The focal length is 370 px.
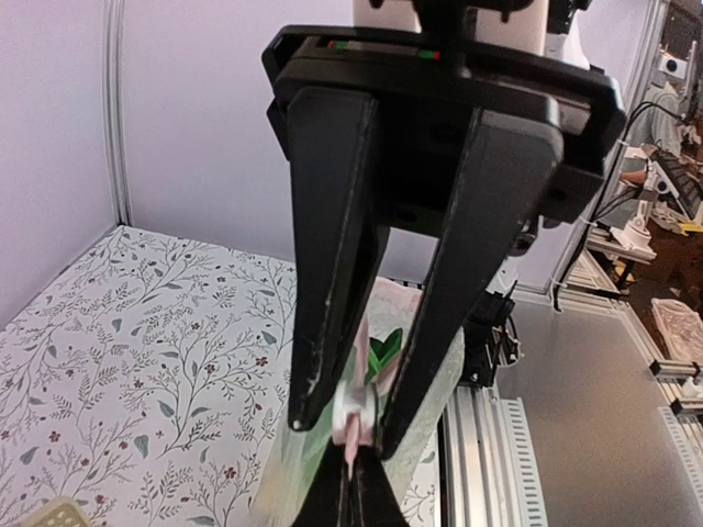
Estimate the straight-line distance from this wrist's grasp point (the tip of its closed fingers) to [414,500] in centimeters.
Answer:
36.6

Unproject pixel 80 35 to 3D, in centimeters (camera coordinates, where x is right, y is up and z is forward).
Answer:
(-50.3, 41.9, 49.1)

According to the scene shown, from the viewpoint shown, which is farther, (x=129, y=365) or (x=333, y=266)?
(x=129, y=365)

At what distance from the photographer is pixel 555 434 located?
0.460 meters

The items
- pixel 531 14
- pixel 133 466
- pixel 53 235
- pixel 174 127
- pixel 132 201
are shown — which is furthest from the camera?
pixel 132 201

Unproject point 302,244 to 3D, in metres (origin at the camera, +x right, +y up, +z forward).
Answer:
(-0.010, 0.003, 0.080)

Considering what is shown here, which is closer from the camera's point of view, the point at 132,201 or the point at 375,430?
the point at 375,430

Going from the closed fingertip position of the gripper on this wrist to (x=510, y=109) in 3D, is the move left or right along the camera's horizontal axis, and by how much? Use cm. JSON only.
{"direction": "right", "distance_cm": 3.4}

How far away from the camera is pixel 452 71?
0.254 feet

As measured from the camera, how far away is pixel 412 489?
38.1 cm

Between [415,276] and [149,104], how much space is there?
2.220ft

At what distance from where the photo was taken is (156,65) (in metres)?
0.611

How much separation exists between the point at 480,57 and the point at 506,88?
0.011 meters

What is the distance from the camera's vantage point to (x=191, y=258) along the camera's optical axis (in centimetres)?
69.6

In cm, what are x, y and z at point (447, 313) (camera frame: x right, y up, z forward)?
(2.1, -1.1, 7.6)

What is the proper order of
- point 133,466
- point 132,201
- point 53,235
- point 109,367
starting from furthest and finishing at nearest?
point 132,201
point 53,235
point 109,367
point 133,466

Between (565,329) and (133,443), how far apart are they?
77.8cm

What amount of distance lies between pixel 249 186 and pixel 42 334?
481 mm

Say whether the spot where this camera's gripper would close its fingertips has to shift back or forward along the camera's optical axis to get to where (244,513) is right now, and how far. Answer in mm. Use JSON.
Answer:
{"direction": "forward", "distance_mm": 234}

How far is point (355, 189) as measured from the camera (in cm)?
7.8

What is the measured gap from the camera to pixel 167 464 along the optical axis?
353 mm

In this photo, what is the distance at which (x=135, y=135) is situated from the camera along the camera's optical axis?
69.3 cm

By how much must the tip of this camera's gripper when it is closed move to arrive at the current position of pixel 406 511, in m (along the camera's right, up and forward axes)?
(0.066, -0.235, 0.263)

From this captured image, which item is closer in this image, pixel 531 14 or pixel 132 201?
pixel 531 14

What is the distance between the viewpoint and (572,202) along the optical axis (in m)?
0.098

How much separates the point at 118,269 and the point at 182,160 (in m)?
0.260

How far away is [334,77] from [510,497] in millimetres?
494
